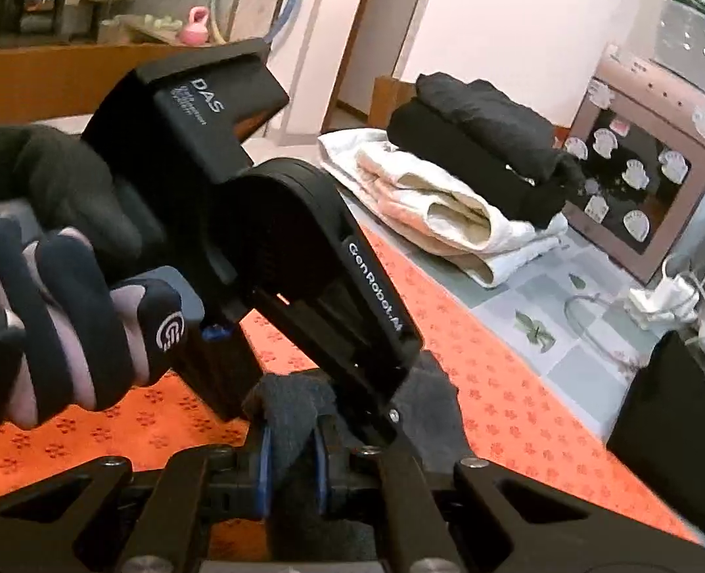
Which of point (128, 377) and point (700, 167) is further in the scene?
point (700, 167)

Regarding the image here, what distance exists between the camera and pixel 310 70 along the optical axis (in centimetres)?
277.8

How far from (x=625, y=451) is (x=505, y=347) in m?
0.154

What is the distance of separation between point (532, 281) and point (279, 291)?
502 mm

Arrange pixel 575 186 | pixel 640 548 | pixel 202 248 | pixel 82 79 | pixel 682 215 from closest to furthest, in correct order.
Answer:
pixel 640 548
pixel 202 248
pixel 82 79
pixel 575 186
pixel 682 215

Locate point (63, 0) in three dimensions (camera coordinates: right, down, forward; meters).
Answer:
(-2.769, -2.938, 3.638)

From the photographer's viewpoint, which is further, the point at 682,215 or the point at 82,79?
the point at 682,215

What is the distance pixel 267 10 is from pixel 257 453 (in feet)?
10.704

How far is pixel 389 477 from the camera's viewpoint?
8.3cm

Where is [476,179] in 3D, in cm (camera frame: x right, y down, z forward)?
(15.1, -12.9, 56.8)

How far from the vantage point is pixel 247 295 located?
174 millimetres

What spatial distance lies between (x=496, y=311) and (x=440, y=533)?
1.519 feet

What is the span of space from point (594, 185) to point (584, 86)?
0.327 metres

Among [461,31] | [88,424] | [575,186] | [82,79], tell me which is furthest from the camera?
[461,31]

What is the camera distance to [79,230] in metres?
0.130

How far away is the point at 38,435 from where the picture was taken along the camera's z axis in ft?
0.735

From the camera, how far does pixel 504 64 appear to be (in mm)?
1082

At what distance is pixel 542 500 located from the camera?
0.244ft

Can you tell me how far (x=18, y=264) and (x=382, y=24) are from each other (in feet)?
13.088

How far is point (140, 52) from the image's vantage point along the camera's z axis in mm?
552

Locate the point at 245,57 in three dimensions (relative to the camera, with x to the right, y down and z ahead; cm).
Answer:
(-3.9, -9.0, 17.2)

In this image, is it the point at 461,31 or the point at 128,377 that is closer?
the point at 128,377

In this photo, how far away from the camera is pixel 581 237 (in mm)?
831
